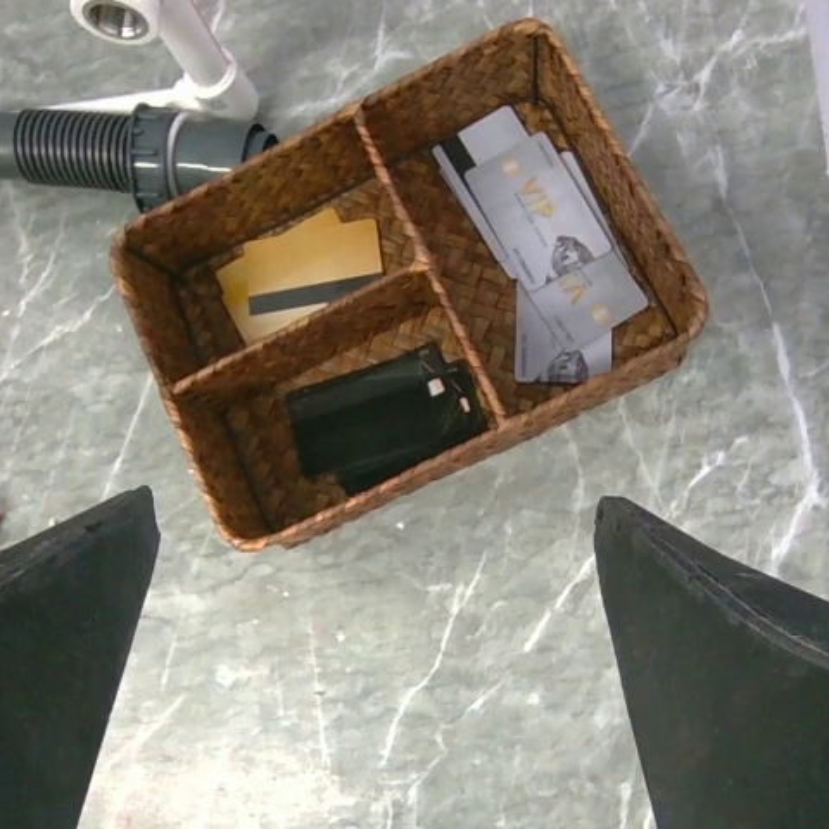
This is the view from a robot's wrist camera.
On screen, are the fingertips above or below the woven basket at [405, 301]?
below
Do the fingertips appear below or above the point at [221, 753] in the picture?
above
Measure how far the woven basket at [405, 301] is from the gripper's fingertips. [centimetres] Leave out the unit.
28.0
